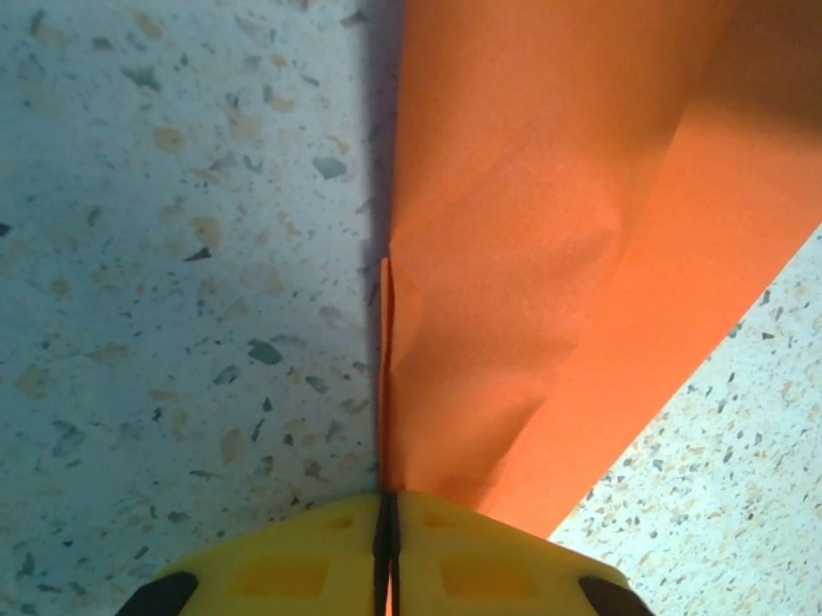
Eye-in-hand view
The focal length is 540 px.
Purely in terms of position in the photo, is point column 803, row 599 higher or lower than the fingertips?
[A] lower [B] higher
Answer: A
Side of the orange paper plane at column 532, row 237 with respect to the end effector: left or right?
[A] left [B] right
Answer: B
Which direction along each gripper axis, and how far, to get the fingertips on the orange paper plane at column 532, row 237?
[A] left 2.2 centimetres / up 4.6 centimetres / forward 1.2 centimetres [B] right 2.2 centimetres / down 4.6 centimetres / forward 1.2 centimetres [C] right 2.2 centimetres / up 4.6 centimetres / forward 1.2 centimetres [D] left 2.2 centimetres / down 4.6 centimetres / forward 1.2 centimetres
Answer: C
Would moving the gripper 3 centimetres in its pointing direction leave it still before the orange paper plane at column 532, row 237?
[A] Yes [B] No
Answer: B
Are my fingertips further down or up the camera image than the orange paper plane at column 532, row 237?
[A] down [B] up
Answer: A
